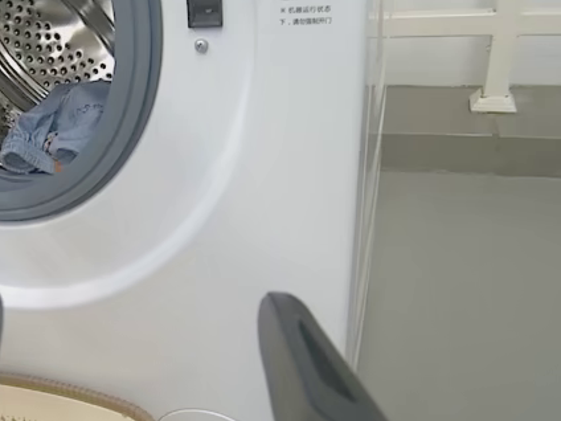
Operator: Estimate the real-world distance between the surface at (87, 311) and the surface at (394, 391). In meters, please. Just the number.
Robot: 0.366
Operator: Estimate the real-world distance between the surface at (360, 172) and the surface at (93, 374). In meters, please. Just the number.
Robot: 0.288
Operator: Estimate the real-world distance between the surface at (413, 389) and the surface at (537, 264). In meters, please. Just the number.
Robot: 0.312
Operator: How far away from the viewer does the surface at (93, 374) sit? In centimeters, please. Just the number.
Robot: 53.9
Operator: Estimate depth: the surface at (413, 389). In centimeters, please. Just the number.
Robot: 74.1
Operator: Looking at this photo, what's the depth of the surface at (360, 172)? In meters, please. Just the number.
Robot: 0.416
